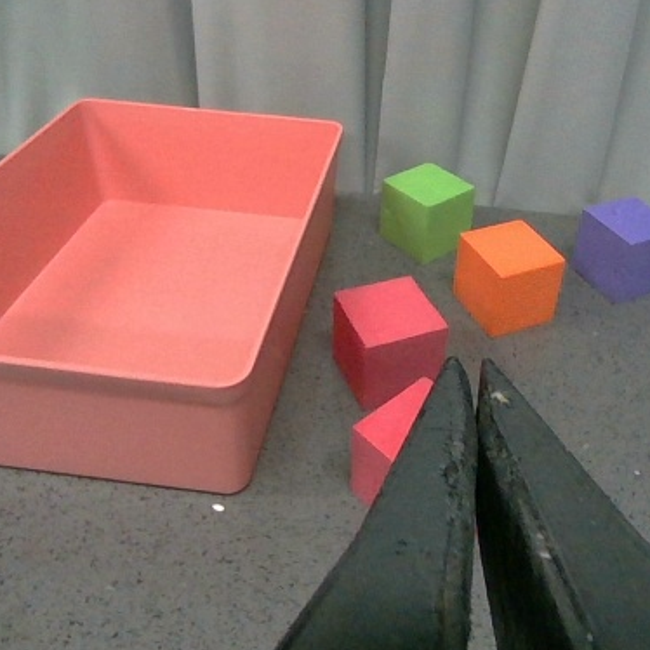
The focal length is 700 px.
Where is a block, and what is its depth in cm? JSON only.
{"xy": [510, 271], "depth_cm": 51.3}
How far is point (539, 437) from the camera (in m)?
0.082
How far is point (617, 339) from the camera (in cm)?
54.9
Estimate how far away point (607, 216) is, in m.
0.597
